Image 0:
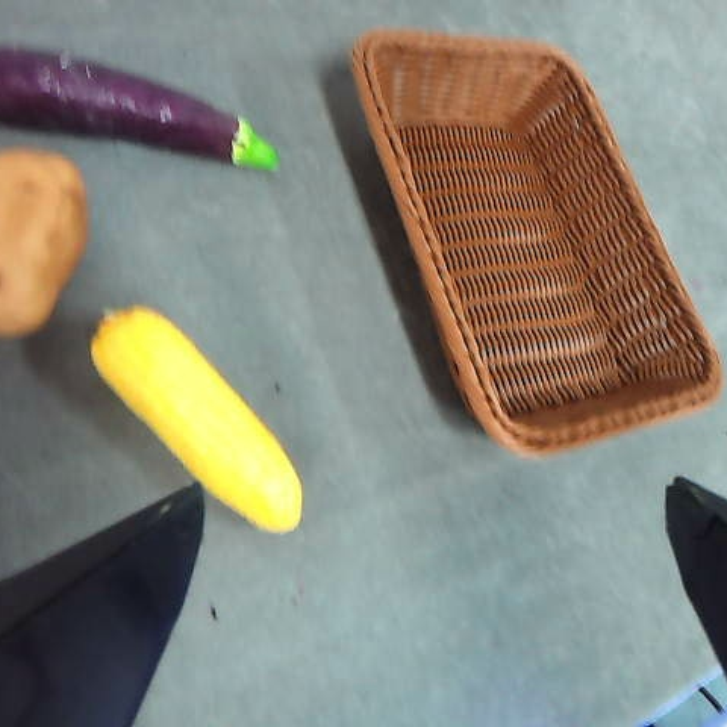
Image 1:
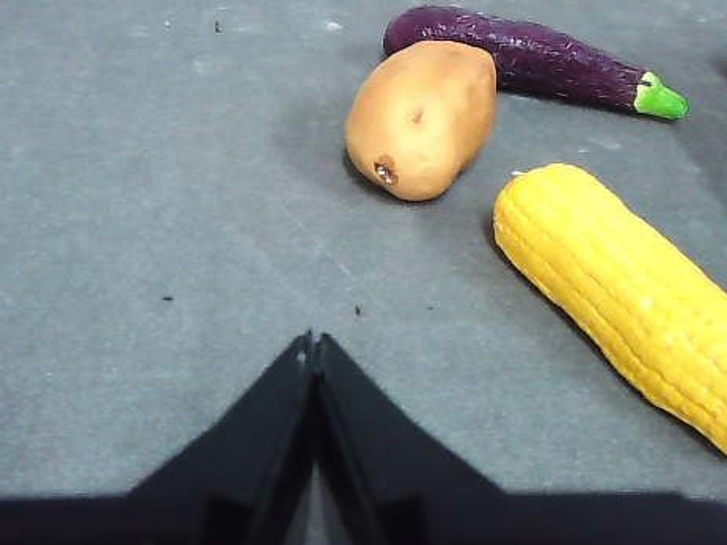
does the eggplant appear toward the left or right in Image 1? Right.
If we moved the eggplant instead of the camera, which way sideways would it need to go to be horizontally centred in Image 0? Right.
